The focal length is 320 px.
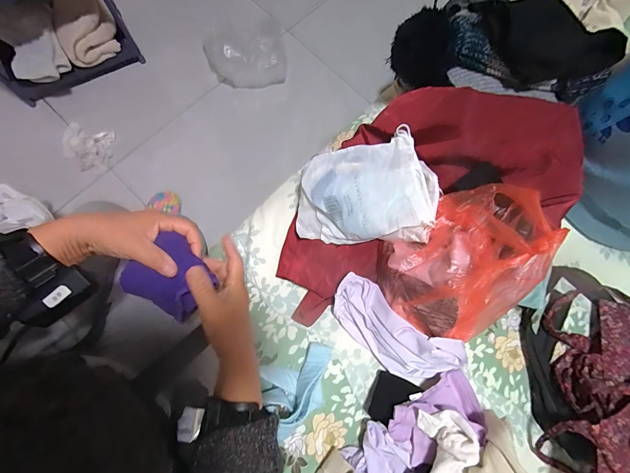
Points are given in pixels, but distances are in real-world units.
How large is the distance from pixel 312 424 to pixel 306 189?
37.3cm

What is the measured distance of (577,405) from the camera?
1.558ft

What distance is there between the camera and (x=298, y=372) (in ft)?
1.70

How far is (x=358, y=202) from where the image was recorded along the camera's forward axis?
0.49m

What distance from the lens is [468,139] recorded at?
481 mm

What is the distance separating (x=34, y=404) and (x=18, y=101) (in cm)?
117.3

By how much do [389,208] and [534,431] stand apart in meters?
0.43

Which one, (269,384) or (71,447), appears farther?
(269,384)

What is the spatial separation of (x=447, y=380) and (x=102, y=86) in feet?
4.22

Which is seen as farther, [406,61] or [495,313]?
[406,61]

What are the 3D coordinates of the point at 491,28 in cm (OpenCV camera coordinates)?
(25.5, -30.0, 45.9)

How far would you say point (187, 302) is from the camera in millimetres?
356

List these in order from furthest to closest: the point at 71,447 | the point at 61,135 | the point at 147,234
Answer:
the point at 61,135 → the point at 147,234 → the point at 71,447

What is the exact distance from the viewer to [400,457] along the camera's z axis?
1.495 feet

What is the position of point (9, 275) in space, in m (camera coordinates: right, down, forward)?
(-0.288, 0.037, 0.299)

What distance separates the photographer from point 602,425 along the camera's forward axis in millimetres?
437

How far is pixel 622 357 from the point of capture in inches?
19.90

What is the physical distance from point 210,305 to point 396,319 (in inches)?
11.14

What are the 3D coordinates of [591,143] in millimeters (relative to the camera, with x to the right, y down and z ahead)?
(432, -145, 495)

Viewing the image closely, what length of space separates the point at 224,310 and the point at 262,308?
0.21 meters

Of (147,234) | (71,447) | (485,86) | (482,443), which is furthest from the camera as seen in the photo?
(485,86)

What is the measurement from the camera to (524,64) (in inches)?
17.42

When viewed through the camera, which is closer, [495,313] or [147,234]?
[147,234]
